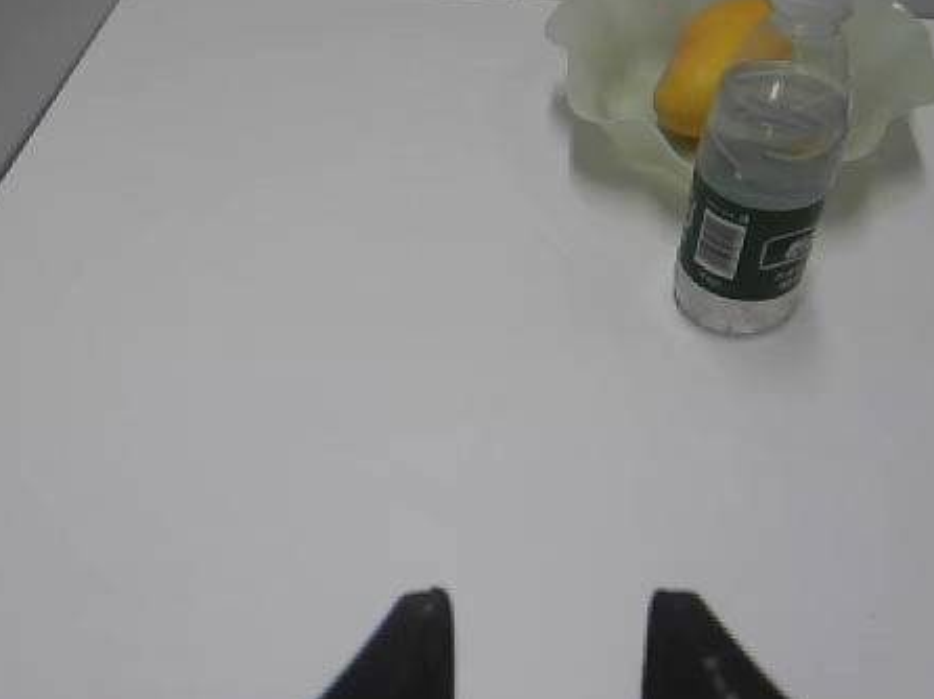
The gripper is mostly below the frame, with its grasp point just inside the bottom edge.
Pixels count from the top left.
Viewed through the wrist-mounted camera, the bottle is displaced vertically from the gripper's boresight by two centimetres up.
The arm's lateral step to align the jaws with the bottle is nine centimetres right.
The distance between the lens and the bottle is forty-one centimetres.
